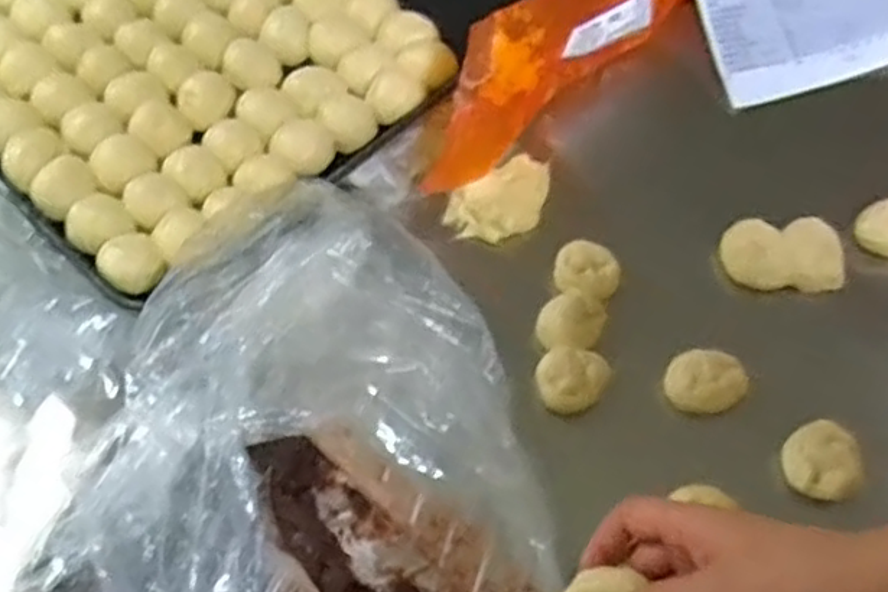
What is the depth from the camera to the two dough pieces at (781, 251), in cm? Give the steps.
Edges: (716, 255), (845, 255)
Real size parallel to the image plane ≈ 10.4 cm
Size in pixels = 845 − 716 = 129 px
Focal length ≈ 860 px
Distance = focal length × real size / size in pixels = 860 × 10.4 / 129 = 69.3 cm
